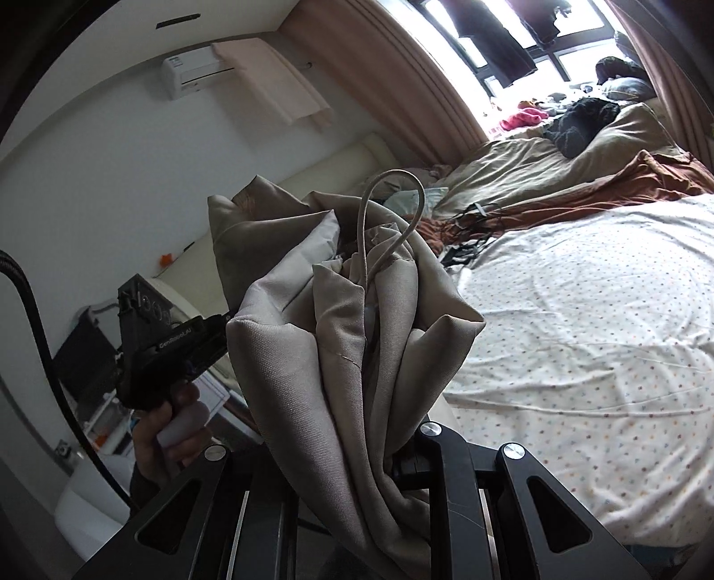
> Work out how far the garment at <321, 357> is from the camera's viewpoint. Round it.
Around 8 cm
> Quick one: depth of the surface at <518, 411>? Round it.
Around 37 cm
> Find the distance between the garment at <321, 357> and the surface at <518, 411>. Round it.
Around 42 cm
